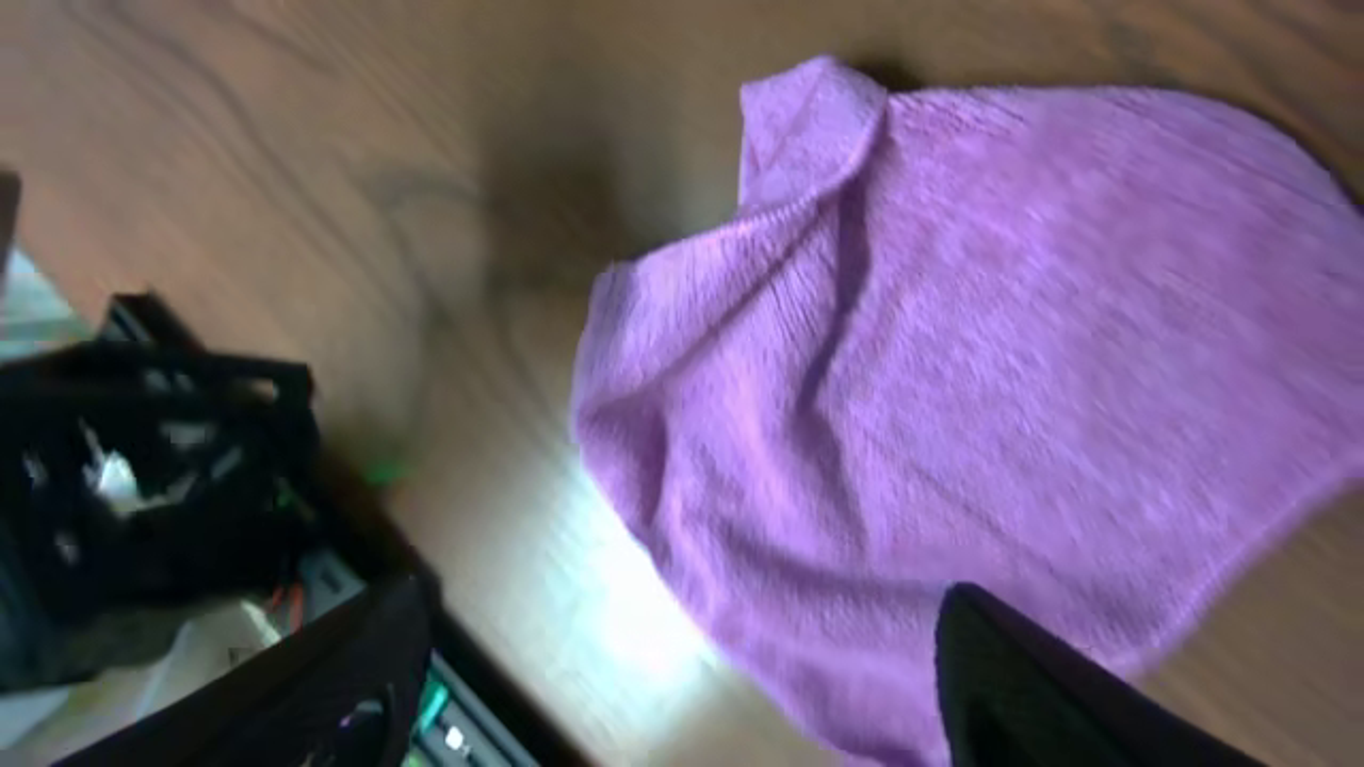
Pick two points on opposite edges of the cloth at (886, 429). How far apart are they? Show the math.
Real size ≈ 28.1 cm
Opposite edges: (684, 608), (1244, 113)
Size in the image = √((1244 - 684)² + (608 - 113)²) = 747 px
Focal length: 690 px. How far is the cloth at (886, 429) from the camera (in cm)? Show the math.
Distance from the camera = focal length × real size / size in the image = 690 × 28.1 / 747 = 26.0 cm
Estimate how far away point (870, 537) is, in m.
0.29
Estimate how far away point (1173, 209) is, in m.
0.24
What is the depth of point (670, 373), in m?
0.30
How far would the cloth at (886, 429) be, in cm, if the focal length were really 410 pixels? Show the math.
Distance from the camera = focal length × real size / size in the image = 410 × 28.1 / 747 = 15.4 cm
